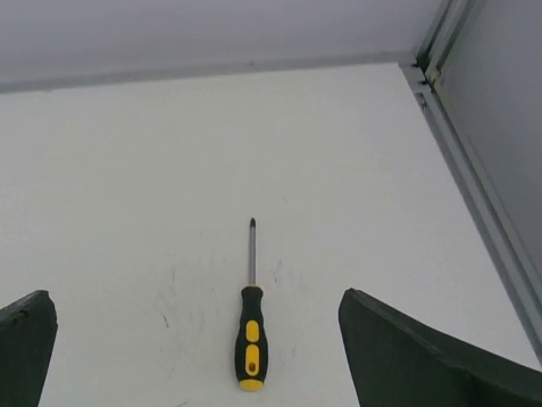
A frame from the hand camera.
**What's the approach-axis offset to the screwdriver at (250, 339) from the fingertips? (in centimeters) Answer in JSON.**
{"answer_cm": 9.7}

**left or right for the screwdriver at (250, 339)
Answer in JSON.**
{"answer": "right"}

